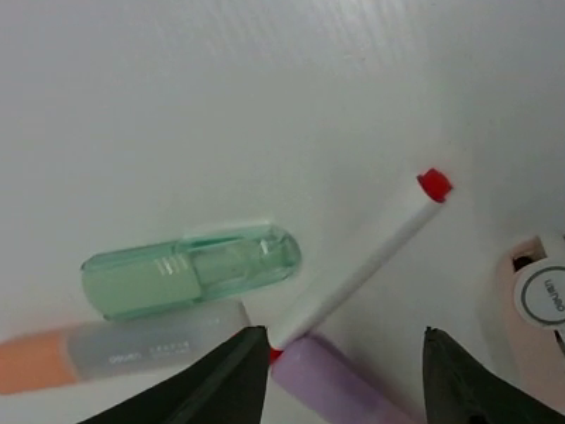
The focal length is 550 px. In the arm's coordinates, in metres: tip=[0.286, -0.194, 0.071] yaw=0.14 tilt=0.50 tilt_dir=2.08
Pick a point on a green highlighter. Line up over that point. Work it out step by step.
Green highlighter: at (168, 275)
Where the gripper would land: (379, 257)
Offset right in the image ~ -0.079 m
Offset up in the image ~ -0.006 m
Image right, in the arm's axes = (cos(yaw), sin(yaw)) = (cos(0.14), sin(0.14)) = (0.990, 0.140)
Image up, in the arm's axes = (-sin(yaw), cos(yaw)) = (-0.140, 0.990)
Move = offset right * image right + offset up * image up = -0.079 * (0.990, 0.140) + (-0.006) * (-0.140, 0.990) = (-0.077, -0.017) m
Goal = tip + move = (0.286, -0.194) + (-0.077, -0.017) = (0.209, -0.211) m
Length of the move = sqrt((-0.077)**2 + (-0.017)**2) = 0.079 m
Already lined up (within 0.02 m)? 0.079 >= 0.02, so no
